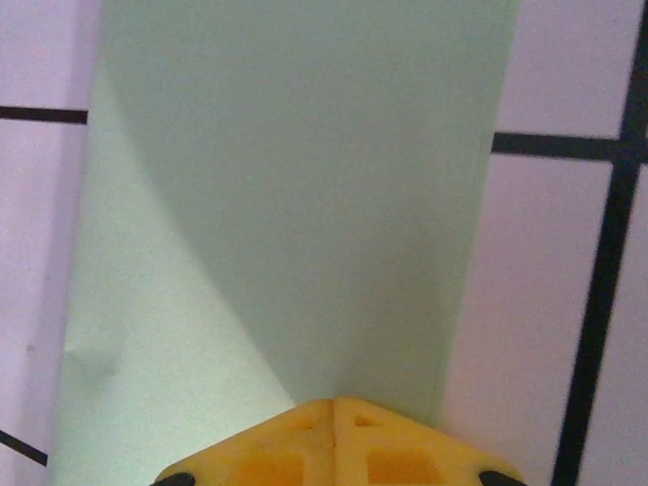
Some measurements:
How far is the paper at <300, 181> from where the picture was taken? I need it in millimetres.
97
How far is the point at <242, 422> from where the picture was taken? I need it in millimetres.
103
How far is the point at <263, 413> from where the picture was taken? I need it in millimetres.
101
How far is the point at <308, 304> from where the picture was taken? I need it in millimetres.
96
How far is the point at <56, 77> from where the picture was taken? I need it in millimetres.
128
How far is the point at <451, 450> from where the picture was taken? I need it in millimetres.
67
